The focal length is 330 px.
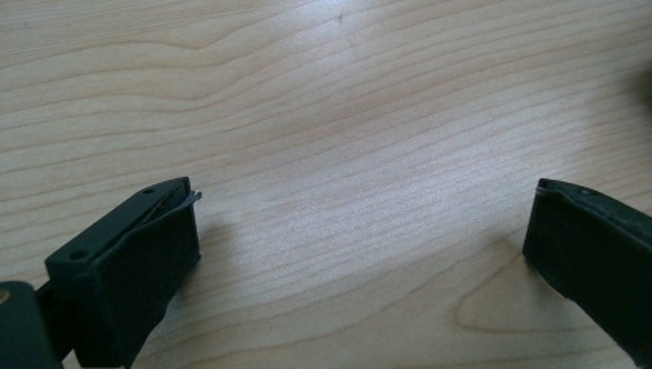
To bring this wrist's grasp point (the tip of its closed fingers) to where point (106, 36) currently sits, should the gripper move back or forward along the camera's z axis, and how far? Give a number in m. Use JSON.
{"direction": "forward", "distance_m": 0.021}

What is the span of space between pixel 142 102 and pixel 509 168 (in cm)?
12.7

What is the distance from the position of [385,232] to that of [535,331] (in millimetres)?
46

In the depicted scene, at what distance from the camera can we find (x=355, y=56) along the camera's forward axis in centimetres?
12.6

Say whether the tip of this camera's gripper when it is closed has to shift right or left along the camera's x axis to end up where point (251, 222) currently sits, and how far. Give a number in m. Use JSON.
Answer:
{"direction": "left", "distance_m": 0.032}

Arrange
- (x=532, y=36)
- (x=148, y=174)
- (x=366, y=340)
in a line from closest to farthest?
(x=366, y=340)
(x=148, y=174)
(x=532, y=36)

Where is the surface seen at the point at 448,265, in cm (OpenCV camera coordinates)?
(3.4, 2.3, 9.3)

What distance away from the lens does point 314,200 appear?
102mm

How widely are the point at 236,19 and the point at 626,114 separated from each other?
14.8 cm

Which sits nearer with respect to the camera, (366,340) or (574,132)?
(366,340)

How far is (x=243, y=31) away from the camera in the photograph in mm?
132

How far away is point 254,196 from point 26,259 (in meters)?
0.068

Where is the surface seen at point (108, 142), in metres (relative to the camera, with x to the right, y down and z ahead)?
(-0.074, -0.014, 0.112)

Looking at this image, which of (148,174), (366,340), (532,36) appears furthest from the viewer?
(532,36)

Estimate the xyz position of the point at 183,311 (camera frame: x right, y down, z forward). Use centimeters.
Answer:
(-3.8, 3.4, 9.0)

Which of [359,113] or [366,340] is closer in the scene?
[366,340]

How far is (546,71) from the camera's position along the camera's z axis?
12.2 cm

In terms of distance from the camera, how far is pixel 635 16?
134 millimetres

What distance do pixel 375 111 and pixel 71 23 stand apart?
13.0 centimetres

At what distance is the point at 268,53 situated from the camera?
0.127 meters

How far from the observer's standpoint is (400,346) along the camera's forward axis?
0.085m

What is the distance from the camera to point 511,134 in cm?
11.1

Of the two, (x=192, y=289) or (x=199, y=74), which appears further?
(x=199, y=74)

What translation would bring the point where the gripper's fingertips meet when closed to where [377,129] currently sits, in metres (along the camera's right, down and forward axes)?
(0.008, -0.020, 0.001)

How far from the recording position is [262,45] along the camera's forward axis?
0.129 m

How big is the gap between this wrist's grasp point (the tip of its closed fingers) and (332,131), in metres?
0.021
